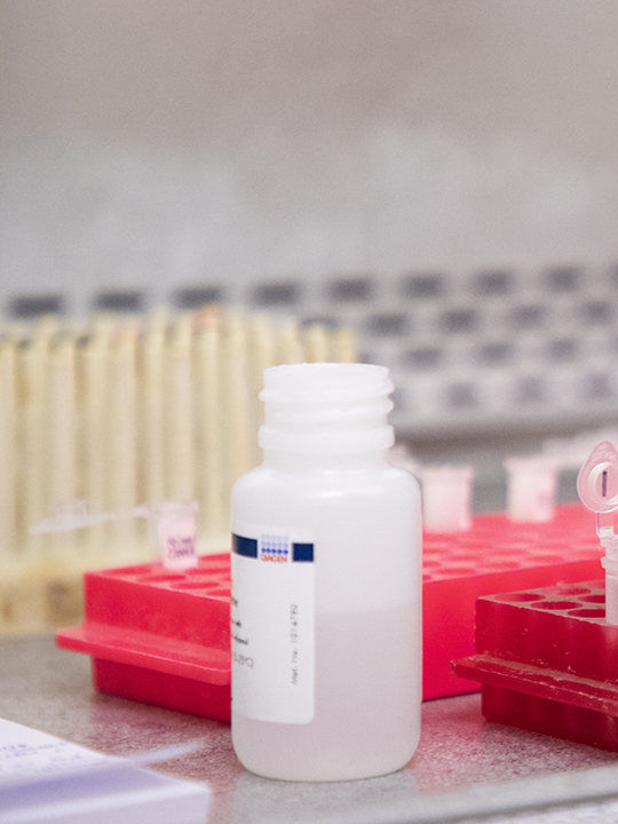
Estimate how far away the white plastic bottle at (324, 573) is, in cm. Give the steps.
Opposite edges: (327, 363), (324, 781)
True size: about 8.9 cm
Size in the image = sqrt((327 - 324)^2 + (781 - 363)^2) = 418 px
Focal length: about 4630 px
Distance = focal length * true size / size in the image = 4630 * 8.9 / 418 = 98.6 cm
